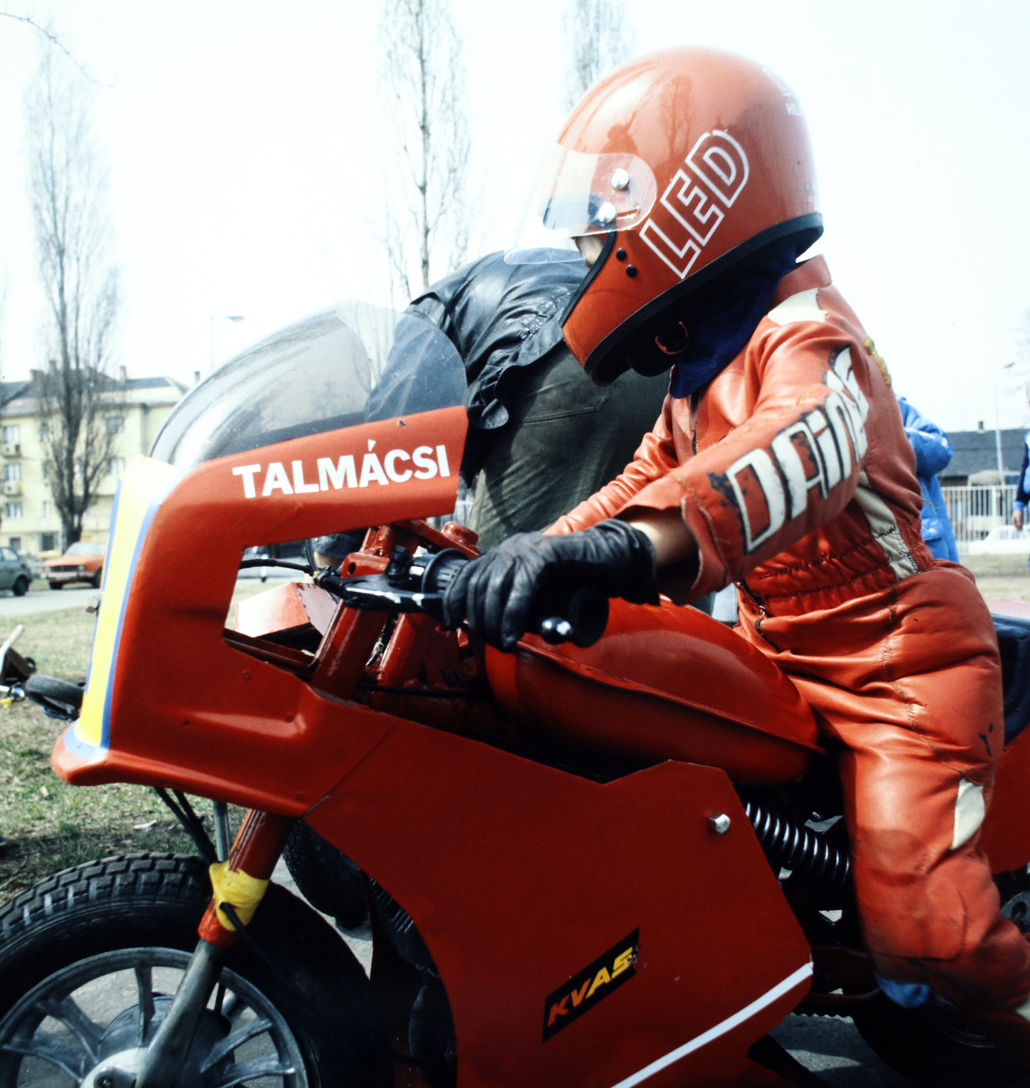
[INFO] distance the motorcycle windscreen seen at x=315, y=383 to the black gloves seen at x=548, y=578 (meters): 0.32
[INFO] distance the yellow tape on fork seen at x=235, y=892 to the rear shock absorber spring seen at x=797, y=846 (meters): 0.58
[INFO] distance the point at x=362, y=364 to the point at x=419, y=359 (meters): 0.05
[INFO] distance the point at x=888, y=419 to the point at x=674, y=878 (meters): 0.52
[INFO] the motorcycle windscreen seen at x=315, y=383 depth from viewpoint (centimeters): 119
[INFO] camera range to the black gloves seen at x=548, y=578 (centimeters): 102
